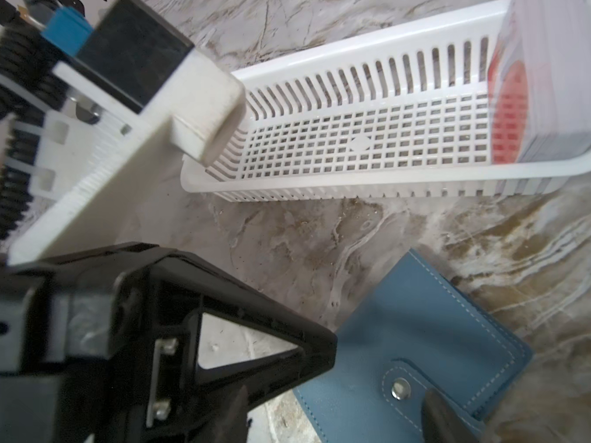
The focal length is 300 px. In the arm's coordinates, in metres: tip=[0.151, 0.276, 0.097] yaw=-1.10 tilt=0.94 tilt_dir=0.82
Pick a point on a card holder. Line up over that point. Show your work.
Card holder: at (412, 324)
Going straight down, the gripper lands at: (386, 393)
Gap right in the picture ≈ 0.016 m
Gap up in the picture ≈ 0.031 m
Picture right, in the arm's axes = (cos(yaw), sin(yaw)) = (cos(-1.10), sin(-1.10)) = (0.454, -0.891)
Picture up, in the arm's axes = (-sin(yaw), cos(yaw)) = (0.891, 0.454)
Move = gap right × picture right + gap up × picture up = 0.016 × (0.454, -0.891) + 0.031 × (0.891, 0.454) = (0.035, 0.000) m
New position = tip + move = (0.151, 0.276) + (0.035, 0.000) = (0.186, 0.276) m
Distance to move = √(0.035² + 0.000²) = 0.035 m
Lined up before moving (within 0.02 m)? 0.035 ≥ 0.02, so no
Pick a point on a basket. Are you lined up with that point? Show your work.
Basket: at (330, 69)
Going straight down, the gripper lands at: (386, 393)
Gap right in the picture ≈ -0.021 m
Gap up in the picture ≈ 0.203 m
Picture right, in the arm's axes = (cos(yaw), sin(yaw)) = (cos(-1.10), sin(-1.10)) = (0.454, -0.891)
Picture up, in the arm's axes = (-sin(yaw), cos(yaw)) = (0.891, 0.454)
Move = gap right × picture right + gap up × picture up = -0.021 × (0.454, -0.891) + 0.203 × (0.891, 0.454) = (0.171, 0.111) m
New position = tip + move = (0.151, 0.276) + (0.171, 0.111) = (0.322, 0.387) m
Distance to move = √(0.171² + 0.111²) = 0.204 m
Lined up (within 0.02 m)? 0.204 ≥ 0.02, so no
